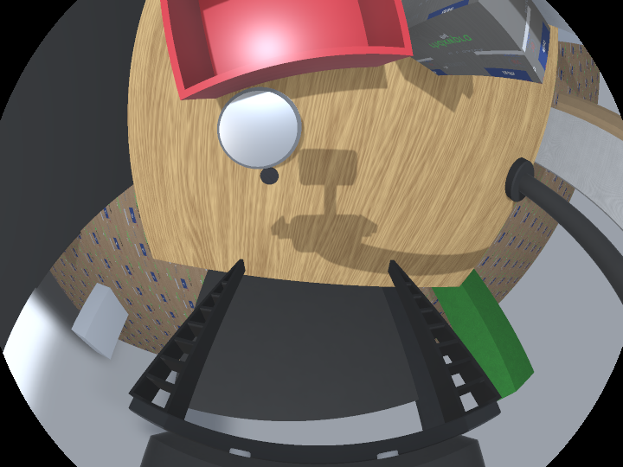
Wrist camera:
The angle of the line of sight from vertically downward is 36 degrees.
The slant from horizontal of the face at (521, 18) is 0 degrees.
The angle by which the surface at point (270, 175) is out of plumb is 90 degrees.
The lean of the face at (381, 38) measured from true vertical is 0 degrees.
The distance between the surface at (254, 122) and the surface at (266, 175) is 8 centimeters.
